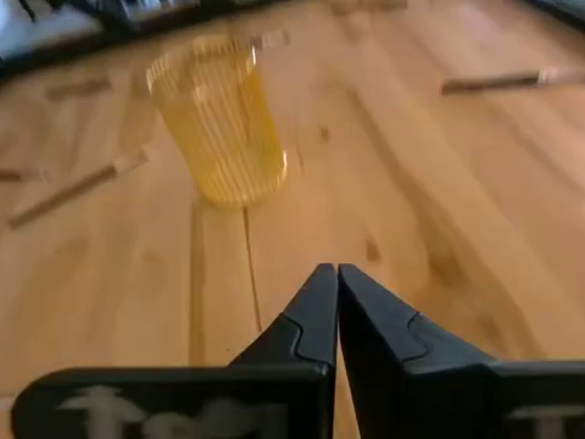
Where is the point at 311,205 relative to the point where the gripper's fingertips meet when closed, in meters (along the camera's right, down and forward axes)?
(0.001, -0.028, 0.196)

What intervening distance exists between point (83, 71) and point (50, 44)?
0.10m

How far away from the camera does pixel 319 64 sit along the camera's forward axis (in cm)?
45.3

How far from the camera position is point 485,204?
26.9 cm

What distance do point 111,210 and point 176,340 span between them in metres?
0.16

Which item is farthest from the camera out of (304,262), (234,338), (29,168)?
(29,168)

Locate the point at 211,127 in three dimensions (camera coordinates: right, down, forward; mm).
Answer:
(-55, -63, 272)

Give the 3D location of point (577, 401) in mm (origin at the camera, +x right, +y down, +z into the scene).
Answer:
(25, 16, 34)

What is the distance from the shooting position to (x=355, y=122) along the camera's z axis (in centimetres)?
36.3

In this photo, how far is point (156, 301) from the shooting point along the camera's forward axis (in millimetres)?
275

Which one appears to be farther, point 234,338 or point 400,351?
point 234,338

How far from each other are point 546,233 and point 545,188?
0.134ft

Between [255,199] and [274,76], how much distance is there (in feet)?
0.66

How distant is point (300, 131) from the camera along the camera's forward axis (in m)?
0.37

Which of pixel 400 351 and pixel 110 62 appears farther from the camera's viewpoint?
pixel 110 62

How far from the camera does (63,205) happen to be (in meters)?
0.37

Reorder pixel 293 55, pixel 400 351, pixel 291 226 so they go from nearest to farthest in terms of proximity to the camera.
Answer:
pixel 400 351 < pixel 291 226 < pixel 293 55

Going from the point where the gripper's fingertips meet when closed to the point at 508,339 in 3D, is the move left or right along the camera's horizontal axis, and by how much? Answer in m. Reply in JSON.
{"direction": "right", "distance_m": 0.101}

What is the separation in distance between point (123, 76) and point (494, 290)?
53.3 cm

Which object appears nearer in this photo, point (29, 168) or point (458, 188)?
point (458, 188)

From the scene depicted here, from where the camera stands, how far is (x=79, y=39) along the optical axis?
2.035ft

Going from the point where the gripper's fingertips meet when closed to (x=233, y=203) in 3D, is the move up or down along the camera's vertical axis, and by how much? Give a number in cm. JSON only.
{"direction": "up", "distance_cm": 3.1}

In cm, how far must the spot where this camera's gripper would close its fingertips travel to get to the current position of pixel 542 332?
15.9

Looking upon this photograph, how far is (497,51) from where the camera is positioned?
0.39 metres

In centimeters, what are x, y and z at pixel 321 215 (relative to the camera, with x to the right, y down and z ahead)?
(2.2, -0.3, 29.6)

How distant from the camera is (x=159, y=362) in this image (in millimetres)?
244

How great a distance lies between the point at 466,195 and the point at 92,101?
470mm
